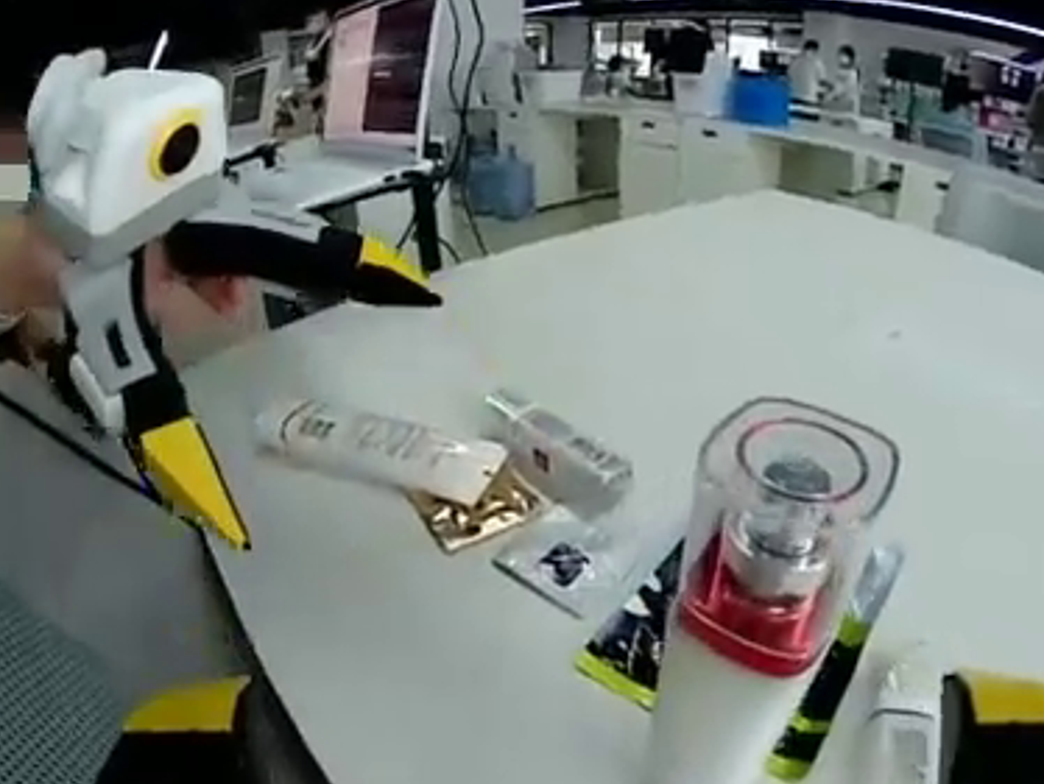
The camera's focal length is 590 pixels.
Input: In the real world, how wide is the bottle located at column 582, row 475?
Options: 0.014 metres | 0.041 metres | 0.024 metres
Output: 0.041 metres
